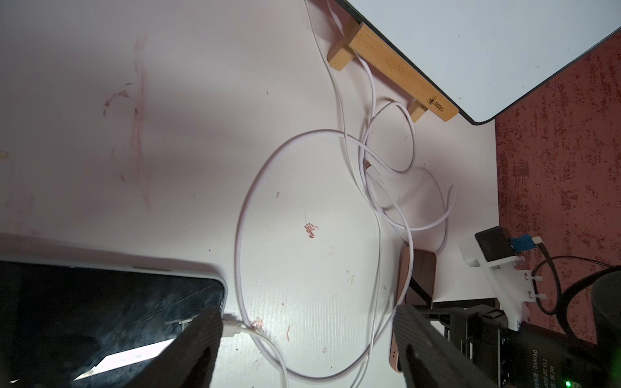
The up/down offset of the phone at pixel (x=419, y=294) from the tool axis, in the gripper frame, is 17 centimeters down.
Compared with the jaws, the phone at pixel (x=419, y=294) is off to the right.
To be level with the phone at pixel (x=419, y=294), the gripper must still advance 15 centimeters.
